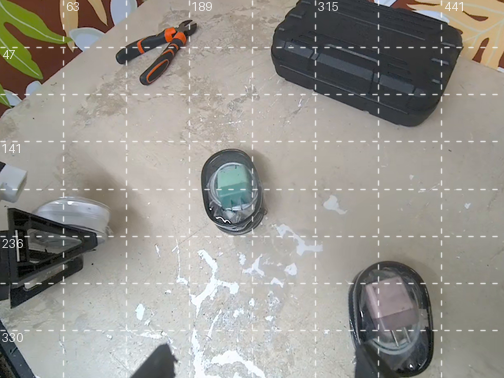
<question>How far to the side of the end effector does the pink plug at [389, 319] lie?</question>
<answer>right 5.0 inches</answer>
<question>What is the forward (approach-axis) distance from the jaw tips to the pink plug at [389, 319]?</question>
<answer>approximately 5.6 inches</answer>
